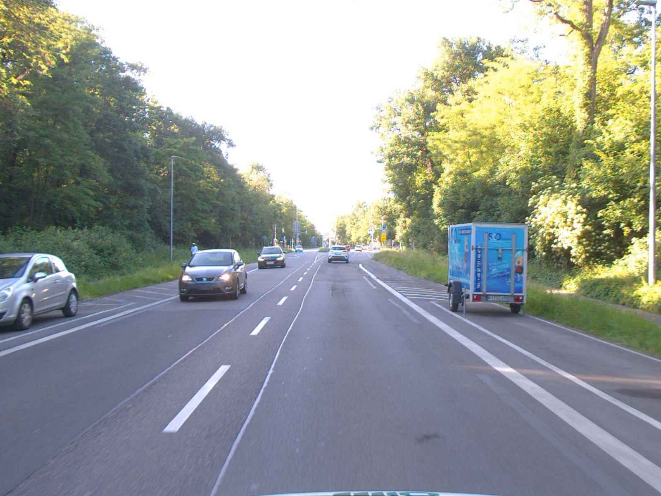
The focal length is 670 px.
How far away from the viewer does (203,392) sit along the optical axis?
23.2 feet

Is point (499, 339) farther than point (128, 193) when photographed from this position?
No

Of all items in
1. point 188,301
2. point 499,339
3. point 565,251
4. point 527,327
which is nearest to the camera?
point 499,339

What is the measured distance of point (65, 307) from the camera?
1562cm

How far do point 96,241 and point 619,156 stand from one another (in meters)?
27.6

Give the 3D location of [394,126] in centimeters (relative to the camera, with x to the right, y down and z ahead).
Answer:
(662, -1192, 6828)

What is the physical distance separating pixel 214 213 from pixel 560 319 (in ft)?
192

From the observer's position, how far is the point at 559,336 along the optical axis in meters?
11.9

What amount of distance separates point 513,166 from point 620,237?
31.9 ft

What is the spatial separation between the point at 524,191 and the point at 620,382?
26029mm

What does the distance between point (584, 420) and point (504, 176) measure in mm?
31043

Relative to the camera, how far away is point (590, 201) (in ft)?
88.0

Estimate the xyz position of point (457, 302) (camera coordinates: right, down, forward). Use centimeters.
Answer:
(314, 128, 1636)

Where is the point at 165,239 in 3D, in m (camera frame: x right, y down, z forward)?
(-16.10, -0.75, 65.81)

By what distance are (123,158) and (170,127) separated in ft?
98.3

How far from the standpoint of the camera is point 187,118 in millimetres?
79439

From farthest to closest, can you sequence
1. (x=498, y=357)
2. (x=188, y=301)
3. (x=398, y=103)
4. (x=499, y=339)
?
(x=398, y=103) → (x=188, y=301) → (x=499, y=339) → (x=498, y=357)

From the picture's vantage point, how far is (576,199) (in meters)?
26.1

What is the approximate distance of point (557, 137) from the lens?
32.6 m

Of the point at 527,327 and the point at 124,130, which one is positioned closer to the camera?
the point at 527,327

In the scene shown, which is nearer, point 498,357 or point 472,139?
point 498,357

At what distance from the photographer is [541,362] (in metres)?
8.96

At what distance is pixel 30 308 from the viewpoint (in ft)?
44.2
